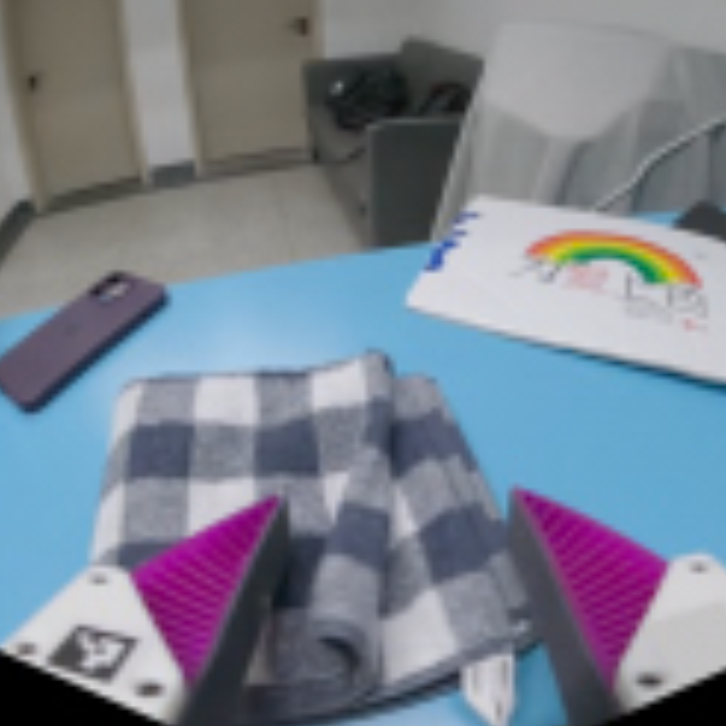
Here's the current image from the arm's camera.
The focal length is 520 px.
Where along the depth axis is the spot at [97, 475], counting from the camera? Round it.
I'd say 11 in.

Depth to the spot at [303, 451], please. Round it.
Approximately 10 in.

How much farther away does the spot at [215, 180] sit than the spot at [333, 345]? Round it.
114 in farther.

